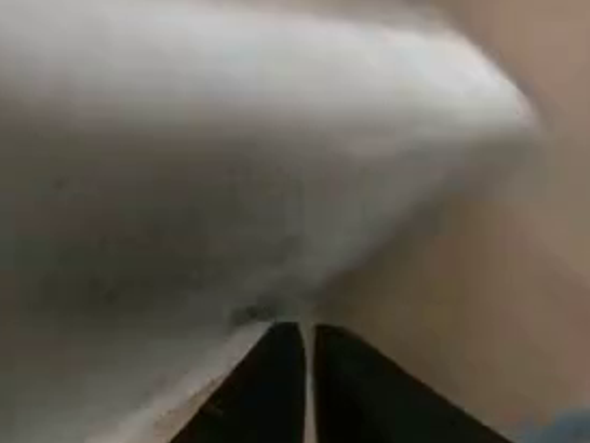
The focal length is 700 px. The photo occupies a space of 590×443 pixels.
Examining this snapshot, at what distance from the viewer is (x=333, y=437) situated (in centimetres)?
9.2

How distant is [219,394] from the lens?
0.08 metres

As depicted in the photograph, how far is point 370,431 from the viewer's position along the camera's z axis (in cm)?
7.7

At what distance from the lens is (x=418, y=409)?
76mm

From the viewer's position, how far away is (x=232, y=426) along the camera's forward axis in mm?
71

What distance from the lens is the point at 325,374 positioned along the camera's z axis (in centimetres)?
9.5
